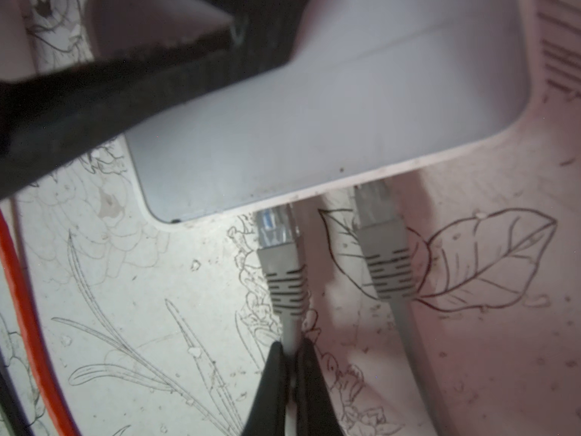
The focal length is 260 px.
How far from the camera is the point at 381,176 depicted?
0.06 metres

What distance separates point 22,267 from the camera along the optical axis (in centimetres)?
12.8

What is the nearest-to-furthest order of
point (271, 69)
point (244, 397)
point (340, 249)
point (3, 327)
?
point (271, 69) → point (340, 249) → point (244, 397) → point (3, 327)

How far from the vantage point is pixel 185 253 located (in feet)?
0.34

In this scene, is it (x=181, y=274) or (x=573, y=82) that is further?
(x=181, y=274)

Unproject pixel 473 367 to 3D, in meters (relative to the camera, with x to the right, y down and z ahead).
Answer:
(0.059, 0.045, 0.085)

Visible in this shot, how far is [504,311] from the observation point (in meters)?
0.08

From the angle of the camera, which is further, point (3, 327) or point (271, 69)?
point (3, 327)

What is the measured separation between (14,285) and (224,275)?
11.1 centimetres

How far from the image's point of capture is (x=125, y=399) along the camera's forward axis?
12.8cm

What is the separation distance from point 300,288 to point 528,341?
0.07m

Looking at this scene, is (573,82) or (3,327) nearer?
(573,82)

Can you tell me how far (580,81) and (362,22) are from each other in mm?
58

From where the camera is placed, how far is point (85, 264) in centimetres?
11.8

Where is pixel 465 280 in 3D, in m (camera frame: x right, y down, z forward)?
(0.054, 0.018, 0.080)

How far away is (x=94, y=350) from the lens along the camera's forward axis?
127 millimetres

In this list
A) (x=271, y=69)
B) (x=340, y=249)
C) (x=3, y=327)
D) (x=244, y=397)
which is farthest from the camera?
(x=3, y=327)

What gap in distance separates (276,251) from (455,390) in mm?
75

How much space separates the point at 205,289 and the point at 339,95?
8.4 centimetres

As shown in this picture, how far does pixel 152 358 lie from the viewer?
11.9 centimetres

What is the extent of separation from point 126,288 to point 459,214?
0.13 m

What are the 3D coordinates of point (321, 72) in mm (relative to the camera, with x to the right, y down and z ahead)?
(7, -32, 59)

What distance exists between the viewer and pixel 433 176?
7.6 centimetres
